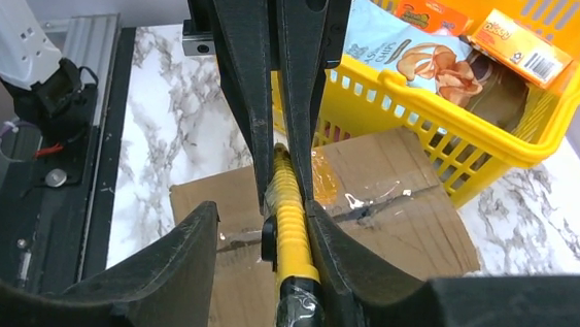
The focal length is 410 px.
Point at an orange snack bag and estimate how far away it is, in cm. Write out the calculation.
Position in the image: (431, 15)
Edge pixels: (400, 1), (463, 32)
Size in the image = √((463 − 400)² + (32 − 1)²) = 70 px
Physical size ≈ 10.3 cm
Distance from the camera = focal length × physical size ÷ size in the image = 410 × 10.3 ÷ 70 = 60.3 cm
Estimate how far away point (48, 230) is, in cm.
54.8
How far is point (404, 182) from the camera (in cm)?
38.6
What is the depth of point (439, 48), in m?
0.50
